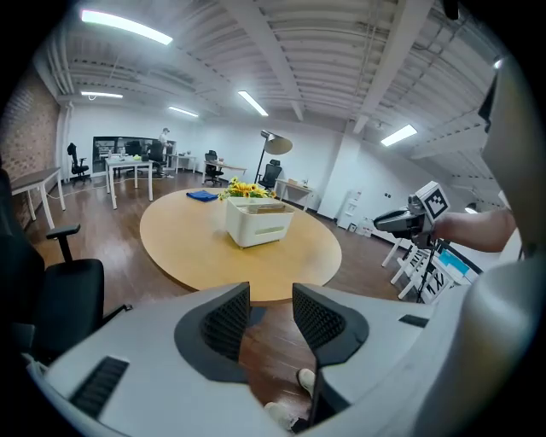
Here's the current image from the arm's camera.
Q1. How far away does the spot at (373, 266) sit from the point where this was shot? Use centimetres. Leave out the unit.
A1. 181.1

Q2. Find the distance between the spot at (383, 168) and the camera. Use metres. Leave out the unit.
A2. 2.845

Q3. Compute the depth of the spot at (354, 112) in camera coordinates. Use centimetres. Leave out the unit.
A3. 201.5

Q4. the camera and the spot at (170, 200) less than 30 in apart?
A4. Yes

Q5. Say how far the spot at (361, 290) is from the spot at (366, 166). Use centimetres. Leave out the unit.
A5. 326.8

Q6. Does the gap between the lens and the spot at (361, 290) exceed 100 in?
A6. No

